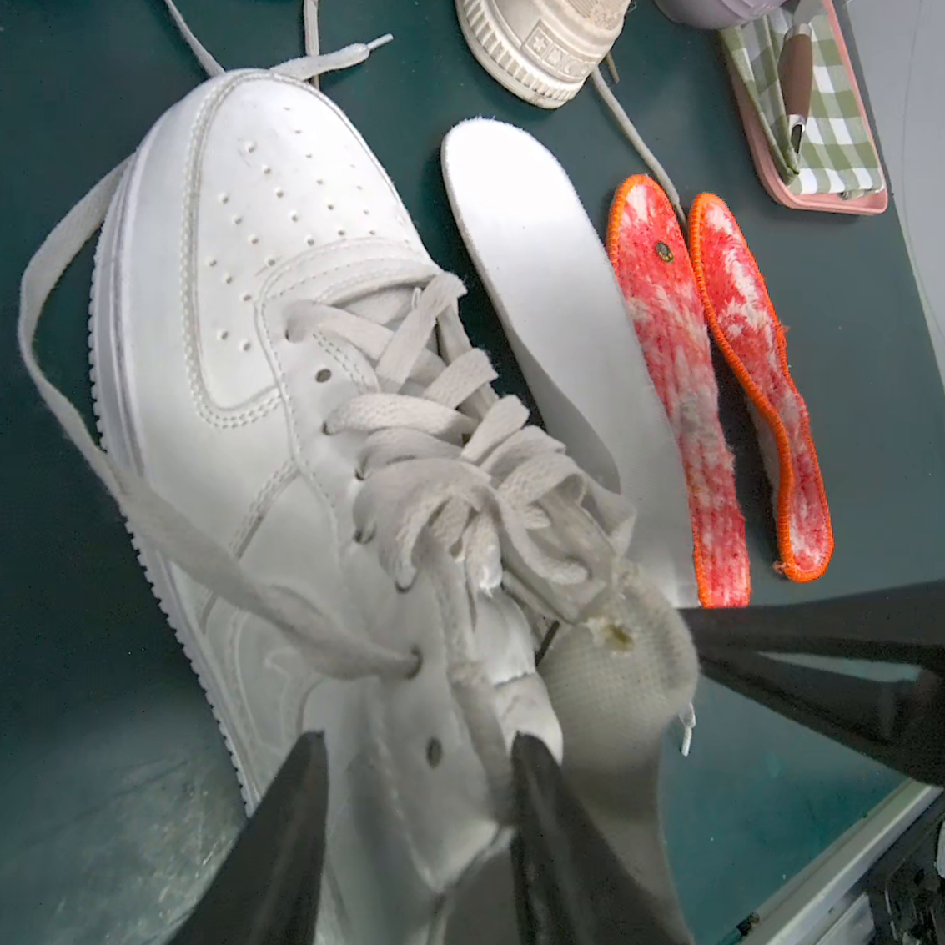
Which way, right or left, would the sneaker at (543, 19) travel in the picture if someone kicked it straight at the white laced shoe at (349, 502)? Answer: left
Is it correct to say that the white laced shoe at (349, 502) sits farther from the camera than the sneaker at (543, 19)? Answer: no
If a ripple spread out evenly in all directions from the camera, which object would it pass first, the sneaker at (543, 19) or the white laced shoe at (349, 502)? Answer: the white laced shoe
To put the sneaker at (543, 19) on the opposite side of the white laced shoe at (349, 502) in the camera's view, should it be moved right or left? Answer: left
